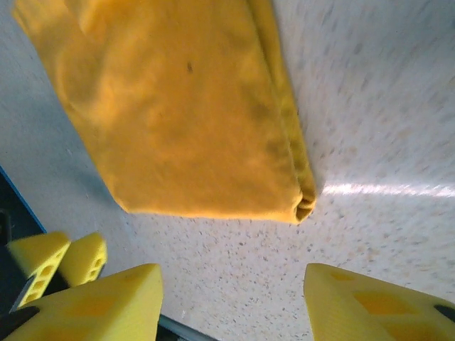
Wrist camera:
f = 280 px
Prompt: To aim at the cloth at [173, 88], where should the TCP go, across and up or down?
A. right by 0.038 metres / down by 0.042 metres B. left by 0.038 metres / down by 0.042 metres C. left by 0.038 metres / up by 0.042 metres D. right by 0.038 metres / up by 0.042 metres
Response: C

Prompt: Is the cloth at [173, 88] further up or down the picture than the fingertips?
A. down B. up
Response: B

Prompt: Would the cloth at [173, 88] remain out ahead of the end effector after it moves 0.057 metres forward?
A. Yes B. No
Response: A

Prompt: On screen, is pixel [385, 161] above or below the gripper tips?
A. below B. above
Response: B

